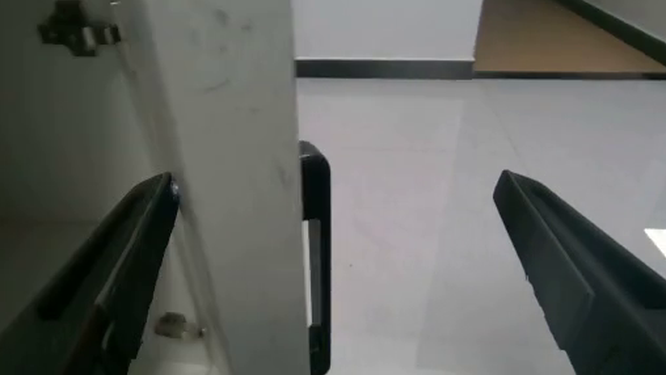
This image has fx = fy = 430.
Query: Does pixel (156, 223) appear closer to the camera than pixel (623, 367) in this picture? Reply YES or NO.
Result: NO
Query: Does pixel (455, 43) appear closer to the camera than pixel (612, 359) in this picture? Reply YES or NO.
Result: NO
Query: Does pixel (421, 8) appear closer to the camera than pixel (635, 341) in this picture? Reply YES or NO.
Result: NO
